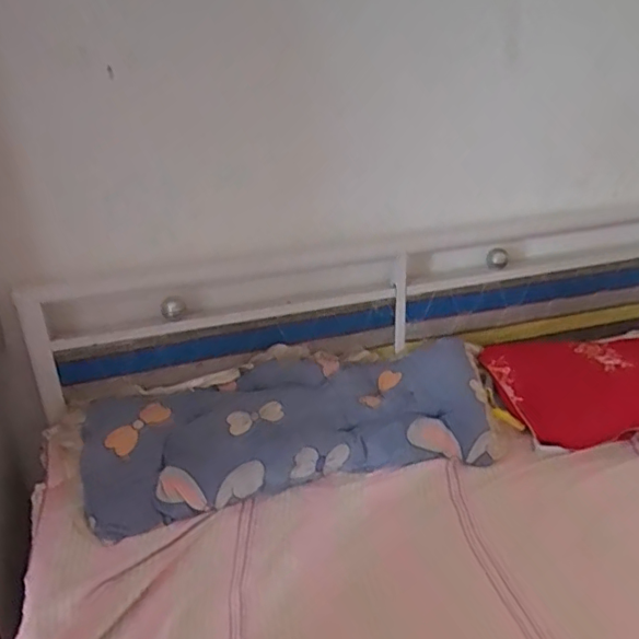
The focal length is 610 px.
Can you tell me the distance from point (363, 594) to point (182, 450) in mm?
484

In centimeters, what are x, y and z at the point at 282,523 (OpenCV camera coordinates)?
(-7.1, 39.7, 119.1)

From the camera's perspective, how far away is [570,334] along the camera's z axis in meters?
1.843

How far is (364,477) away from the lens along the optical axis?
1287 mm

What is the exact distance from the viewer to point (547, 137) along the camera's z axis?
5.500ft

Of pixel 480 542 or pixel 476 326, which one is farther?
pixel 476 326

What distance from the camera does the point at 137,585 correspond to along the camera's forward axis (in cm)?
106.5

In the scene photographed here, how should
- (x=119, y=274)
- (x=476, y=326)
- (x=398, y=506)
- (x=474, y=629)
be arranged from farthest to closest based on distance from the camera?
(x=476, y=326), (x=119, y=274), (x=398, y=506), (x=474, y=629)

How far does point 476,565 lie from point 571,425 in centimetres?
51.0

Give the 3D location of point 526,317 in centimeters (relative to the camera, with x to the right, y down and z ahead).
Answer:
(58.9, -0.5, 174.0)

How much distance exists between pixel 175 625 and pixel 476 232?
1283 mm

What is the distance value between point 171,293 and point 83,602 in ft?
2.135

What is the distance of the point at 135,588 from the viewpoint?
41.77 inches

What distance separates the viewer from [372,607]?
99.5cm

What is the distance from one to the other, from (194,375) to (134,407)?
6.10 inches

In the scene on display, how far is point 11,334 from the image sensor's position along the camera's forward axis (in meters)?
1.316

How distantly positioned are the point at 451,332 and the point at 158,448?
83.1cm

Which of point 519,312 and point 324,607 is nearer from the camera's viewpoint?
point 324,607

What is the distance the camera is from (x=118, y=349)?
4.503 feet

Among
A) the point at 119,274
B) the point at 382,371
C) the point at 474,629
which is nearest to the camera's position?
the point at 474,629

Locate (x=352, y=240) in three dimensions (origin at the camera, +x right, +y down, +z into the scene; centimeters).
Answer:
(8.3, -19.6, 151.7)

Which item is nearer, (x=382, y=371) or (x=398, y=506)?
(x=398, y=506)

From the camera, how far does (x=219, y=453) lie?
50.43 inches
